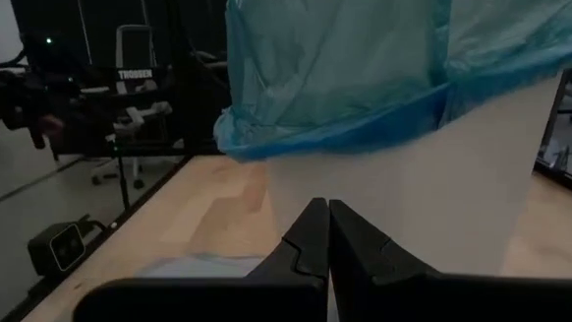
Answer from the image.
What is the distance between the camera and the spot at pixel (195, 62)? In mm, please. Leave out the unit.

722

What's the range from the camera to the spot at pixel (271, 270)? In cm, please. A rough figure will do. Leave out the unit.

6

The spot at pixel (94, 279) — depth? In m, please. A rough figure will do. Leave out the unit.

0.36

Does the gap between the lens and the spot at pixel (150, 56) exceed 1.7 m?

Yes

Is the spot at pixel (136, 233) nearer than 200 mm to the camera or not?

No

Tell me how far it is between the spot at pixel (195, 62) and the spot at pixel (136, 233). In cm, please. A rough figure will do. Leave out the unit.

43

